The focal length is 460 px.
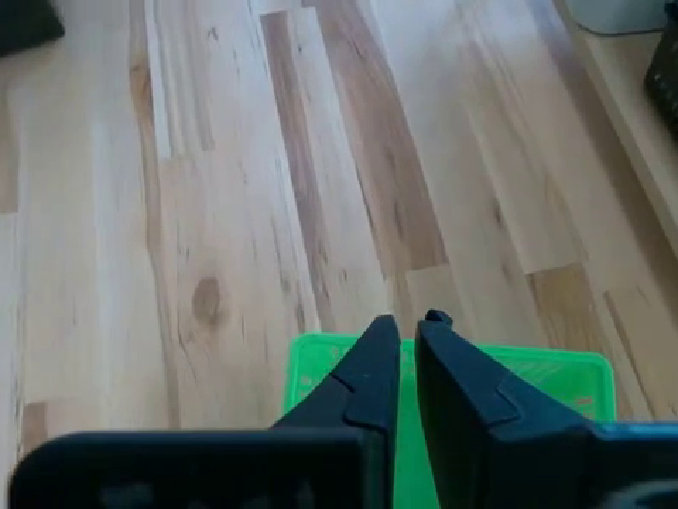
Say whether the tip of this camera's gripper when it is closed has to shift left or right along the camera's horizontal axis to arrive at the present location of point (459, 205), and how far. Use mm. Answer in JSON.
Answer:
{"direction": "right", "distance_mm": 66}

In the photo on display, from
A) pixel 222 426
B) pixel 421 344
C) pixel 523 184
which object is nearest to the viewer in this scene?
pixel 421 344

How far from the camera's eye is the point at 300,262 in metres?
0.30

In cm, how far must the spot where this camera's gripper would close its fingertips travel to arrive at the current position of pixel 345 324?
17.9

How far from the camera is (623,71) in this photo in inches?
11.23

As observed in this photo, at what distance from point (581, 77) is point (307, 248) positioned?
24.7 centimetres

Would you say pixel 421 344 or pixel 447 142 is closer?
pixel 421 344

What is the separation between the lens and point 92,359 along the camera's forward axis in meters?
0.28

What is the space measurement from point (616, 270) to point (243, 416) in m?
0.25

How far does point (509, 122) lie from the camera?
1.077 feet

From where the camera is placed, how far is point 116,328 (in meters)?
0.29

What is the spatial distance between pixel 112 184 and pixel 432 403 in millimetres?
302

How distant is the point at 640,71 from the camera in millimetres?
284

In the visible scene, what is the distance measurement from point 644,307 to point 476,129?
164 millimetres

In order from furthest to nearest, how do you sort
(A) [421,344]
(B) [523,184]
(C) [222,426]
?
(B) [523,184], (C) [222,426], (A) [421,344]

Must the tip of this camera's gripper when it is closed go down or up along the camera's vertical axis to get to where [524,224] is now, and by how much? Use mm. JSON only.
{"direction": "up", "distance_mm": 39}

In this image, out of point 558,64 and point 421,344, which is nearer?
point 421,344

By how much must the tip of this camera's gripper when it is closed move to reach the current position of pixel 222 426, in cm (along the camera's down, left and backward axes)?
(8.0, 8.3, -16.0)

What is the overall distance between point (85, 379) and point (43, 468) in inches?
11.02

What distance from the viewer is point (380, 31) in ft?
1.18

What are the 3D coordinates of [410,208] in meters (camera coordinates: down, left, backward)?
(-0.031, -0.049, -0.309)

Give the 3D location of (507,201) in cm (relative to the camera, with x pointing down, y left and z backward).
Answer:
(-3.6, -11.6, -30.8)

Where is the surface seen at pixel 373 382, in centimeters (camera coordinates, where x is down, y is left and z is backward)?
(2.0, -0.5, -7.1)

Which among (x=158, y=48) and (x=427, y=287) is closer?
(x=427, y=287)

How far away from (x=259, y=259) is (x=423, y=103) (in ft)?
0.54

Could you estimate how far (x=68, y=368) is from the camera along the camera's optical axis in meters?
0.28

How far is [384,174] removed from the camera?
0.32 metres
